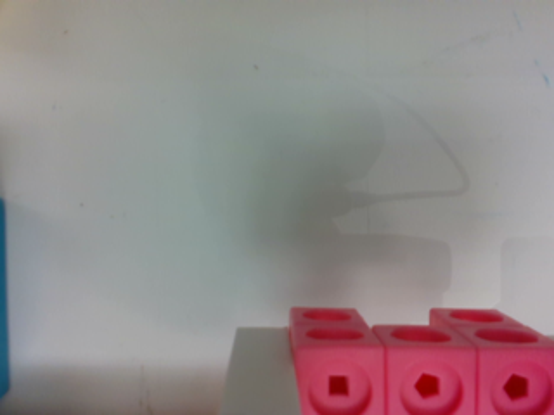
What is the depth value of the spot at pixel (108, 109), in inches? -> ~7.3 inches
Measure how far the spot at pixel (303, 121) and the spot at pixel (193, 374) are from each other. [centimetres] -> ~9.8 centimetres
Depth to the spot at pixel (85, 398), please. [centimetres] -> ~18.7 centimetres
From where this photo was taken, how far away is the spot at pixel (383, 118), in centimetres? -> ~18.9 centimetres
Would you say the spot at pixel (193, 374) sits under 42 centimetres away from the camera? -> Yes
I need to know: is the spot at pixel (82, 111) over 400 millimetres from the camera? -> No
